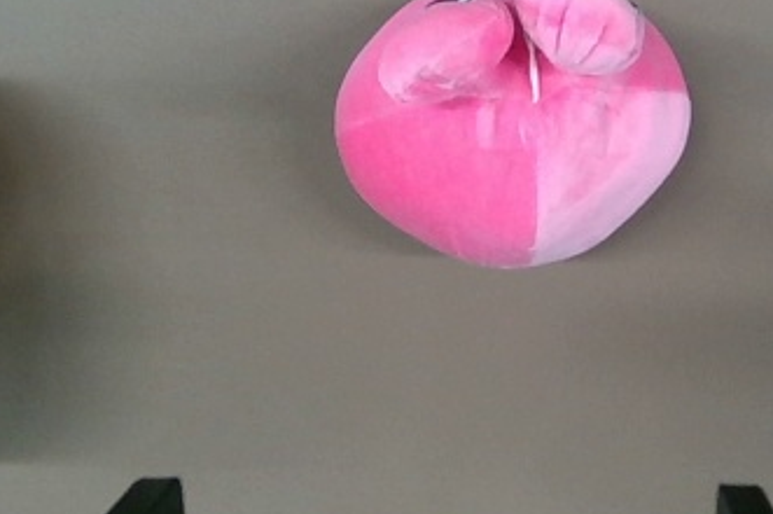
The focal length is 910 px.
Operator: If the robot kept only the right half of the image, would the toy still be visible?
[1] no [2] yes
Robot: 2
Operator: When adding a border on one side to centre the toy, which side gets the border, right or left?
[1] right [2] left
Robot: 1
